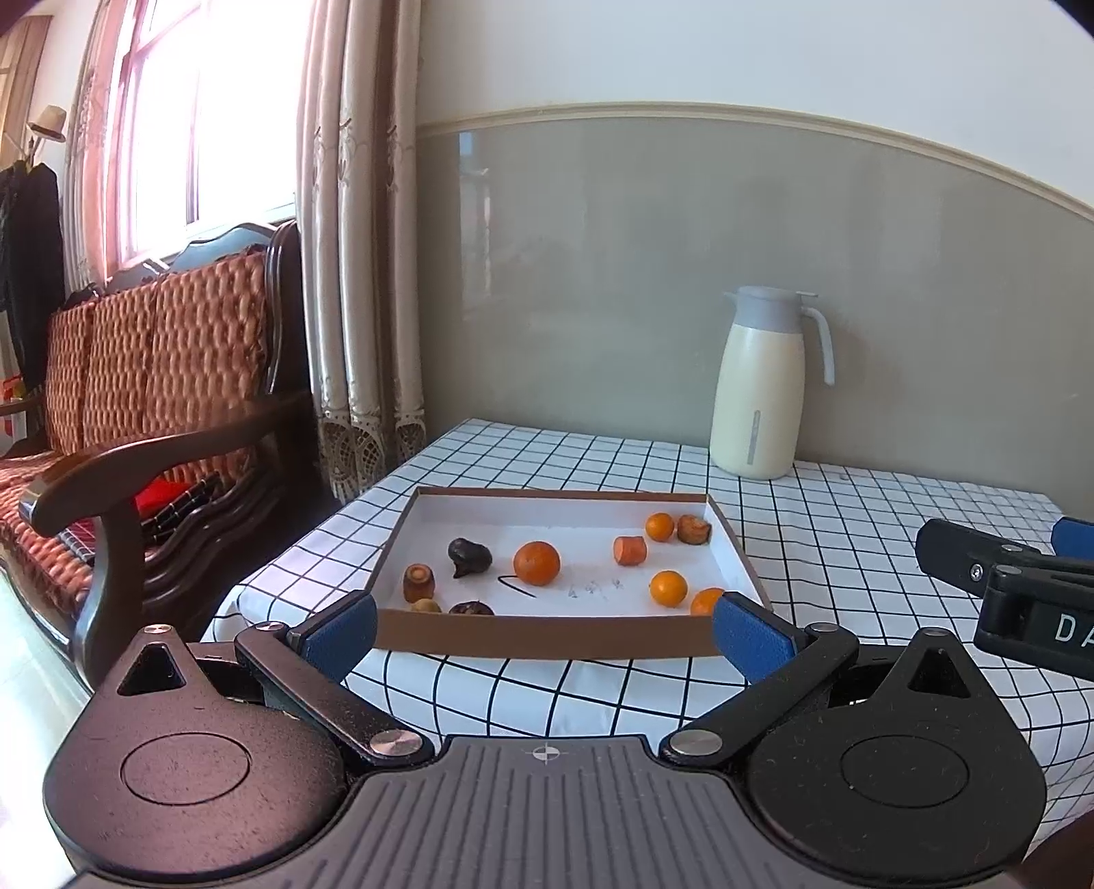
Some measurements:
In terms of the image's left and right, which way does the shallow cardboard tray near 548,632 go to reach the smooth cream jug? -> right
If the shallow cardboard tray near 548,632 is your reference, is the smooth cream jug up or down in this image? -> up
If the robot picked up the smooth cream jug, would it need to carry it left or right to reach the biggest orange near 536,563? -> left
